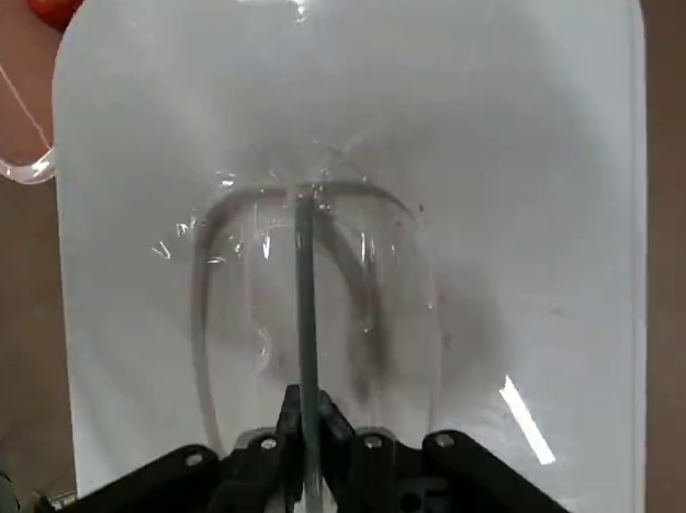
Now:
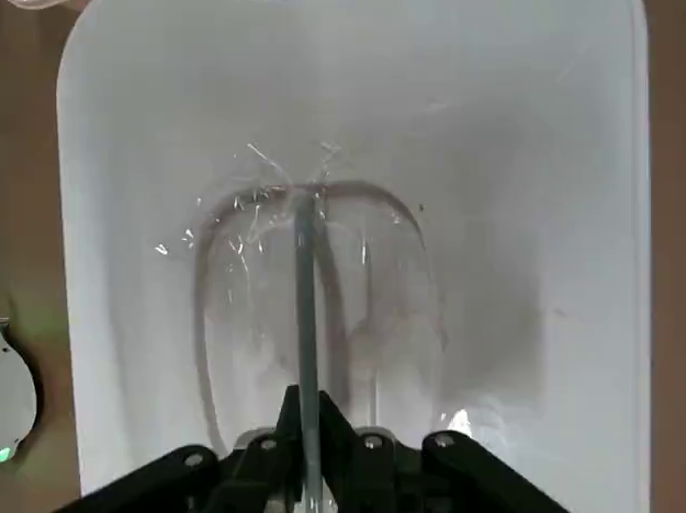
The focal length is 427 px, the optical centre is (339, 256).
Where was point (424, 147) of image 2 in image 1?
[486, 161]
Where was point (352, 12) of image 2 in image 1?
[358, 57]
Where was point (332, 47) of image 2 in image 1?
[349, 99]
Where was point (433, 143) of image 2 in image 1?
[494, 153]
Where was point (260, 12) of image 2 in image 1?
[263, 95]
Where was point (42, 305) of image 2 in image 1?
hidden
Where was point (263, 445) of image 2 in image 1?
on the gripper
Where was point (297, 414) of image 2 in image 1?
on the gripper
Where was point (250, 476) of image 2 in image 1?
on the gripper
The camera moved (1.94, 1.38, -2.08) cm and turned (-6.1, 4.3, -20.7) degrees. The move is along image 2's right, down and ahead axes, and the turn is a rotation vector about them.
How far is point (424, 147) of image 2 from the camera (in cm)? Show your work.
In image 1: (486, 161)
Lens distortion: small
With the camera's turn undone = (486, 161) rotated by (6.1, -4.3, 20.7) degrees = (486, 169)
Shift in x = 486 - 424 = 62 px
Pixels from centre = 486 - 339 = 147 px
Depth = (focal length * move right - pixels from centre * move ahead) / shift = (427 * 1.94 - 147 * (-2.08)) / 62 = (828.38 - (-305.76)) / 62 = 1134.14 / 62 = 18.3 cm
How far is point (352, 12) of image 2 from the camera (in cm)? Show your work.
In image 1: (358, 57)
Lens distortion: small
With the camera's turn undone = (358, 57) rotated by (6.1, -4.3, 20.7) degrees = (408, 16)
Shift in x = 408 - 352 = 56 px
Pixels from centre = 408 - 339 = 69 px
Depth = (focal length * move right - pixels from centre * move ahead) / shift = (427 * 1.94 - 69 * (-2.08)) / 56 = (828.38 - (-143.52)) / 56 = 971.9 / 56 = 17.4 cm
